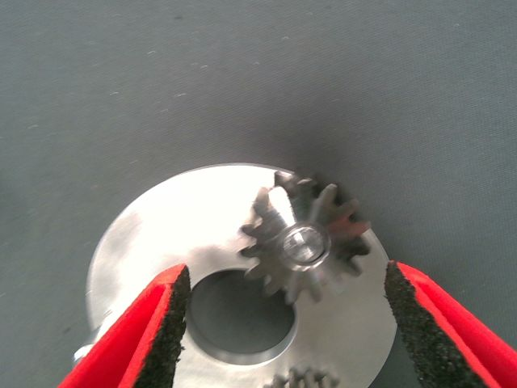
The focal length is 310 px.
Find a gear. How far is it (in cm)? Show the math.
Pixel: (308, 234)
Edges: (284, 287), (330, 184)
Size in the image = √((330 - 284)² + (287 - 184)²) = 113 px
Actual size ≈ 4.0 cm
Depth = focal length · actual size / size in the image = 310 · 4.0 / 113 = 11.0 cm
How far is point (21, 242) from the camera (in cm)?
14.0
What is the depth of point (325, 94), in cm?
11.9
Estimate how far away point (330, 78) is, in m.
0.117
